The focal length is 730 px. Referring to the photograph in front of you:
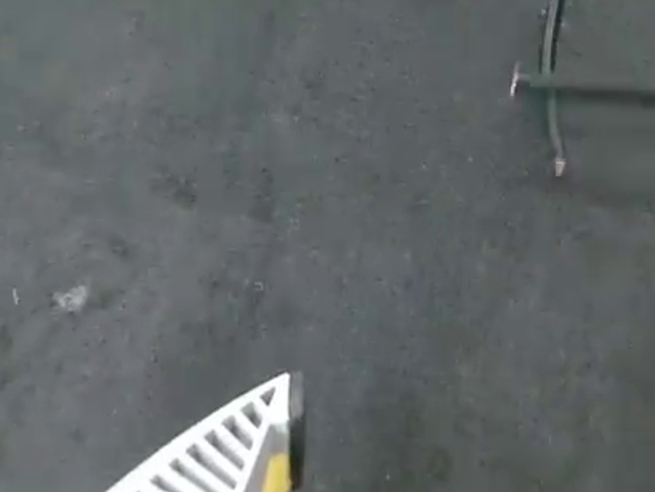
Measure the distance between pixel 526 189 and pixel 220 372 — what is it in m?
0.090

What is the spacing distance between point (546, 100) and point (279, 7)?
0.081m

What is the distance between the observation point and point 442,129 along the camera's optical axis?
7.71 inches

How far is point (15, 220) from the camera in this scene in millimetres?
179

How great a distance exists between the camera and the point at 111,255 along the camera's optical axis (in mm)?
175

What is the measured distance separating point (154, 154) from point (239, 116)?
2.5 centimetres

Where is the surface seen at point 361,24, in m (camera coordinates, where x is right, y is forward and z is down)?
(0.010, 0.214, -0.064)

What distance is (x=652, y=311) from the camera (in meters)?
0.171

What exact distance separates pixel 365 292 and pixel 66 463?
7.5 centimetres

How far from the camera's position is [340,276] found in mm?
173

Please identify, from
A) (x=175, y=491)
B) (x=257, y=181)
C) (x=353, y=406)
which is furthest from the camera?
(x=257, y=181)

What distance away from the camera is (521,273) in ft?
0.574

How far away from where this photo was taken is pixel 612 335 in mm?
167

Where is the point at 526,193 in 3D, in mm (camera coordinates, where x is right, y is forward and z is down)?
(51, 186, -13)

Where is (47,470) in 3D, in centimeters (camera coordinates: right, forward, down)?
(-5.8, 15.0, 4.6)

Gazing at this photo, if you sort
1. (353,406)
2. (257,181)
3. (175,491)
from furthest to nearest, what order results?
(257,181)
(353,406)
(175,491)

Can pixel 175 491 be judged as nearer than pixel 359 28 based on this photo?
Yes

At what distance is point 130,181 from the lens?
0.185m

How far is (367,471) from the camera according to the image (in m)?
0.151

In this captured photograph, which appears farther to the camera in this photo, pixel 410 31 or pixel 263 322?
pixel 410 31

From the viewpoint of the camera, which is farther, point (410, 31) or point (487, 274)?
point (410, 31)

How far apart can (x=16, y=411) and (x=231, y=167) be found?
77 mm
